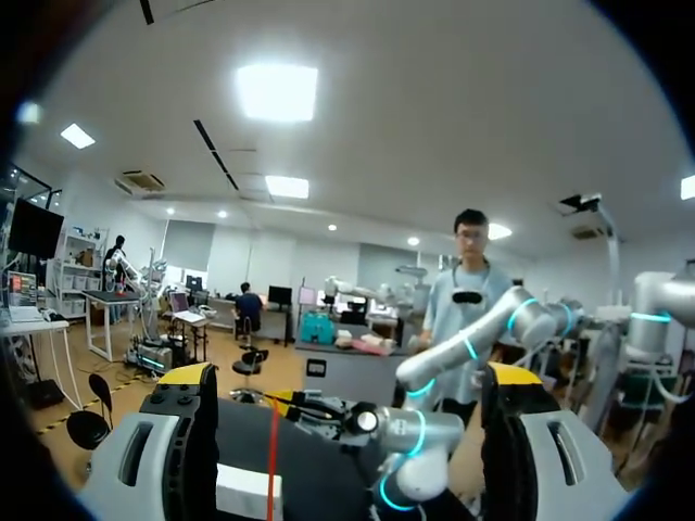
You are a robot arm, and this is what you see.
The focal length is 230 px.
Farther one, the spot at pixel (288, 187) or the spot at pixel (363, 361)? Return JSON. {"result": "spot at pixel (288, 187)"}
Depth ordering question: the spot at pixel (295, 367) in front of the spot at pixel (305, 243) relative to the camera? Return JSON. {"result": true}
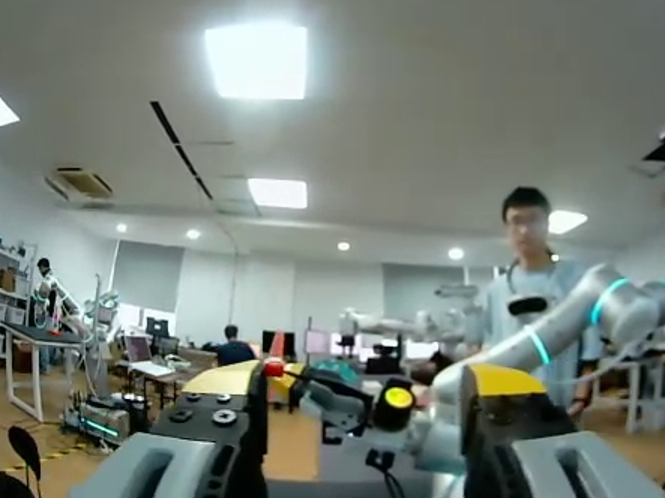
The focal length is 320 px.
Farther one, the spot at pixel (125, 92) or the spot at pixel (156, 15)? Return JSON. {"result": "spot at pixel (125, 92)"}
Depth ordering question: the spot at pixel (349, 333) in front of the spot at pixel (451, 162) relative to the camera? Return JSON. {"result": true}
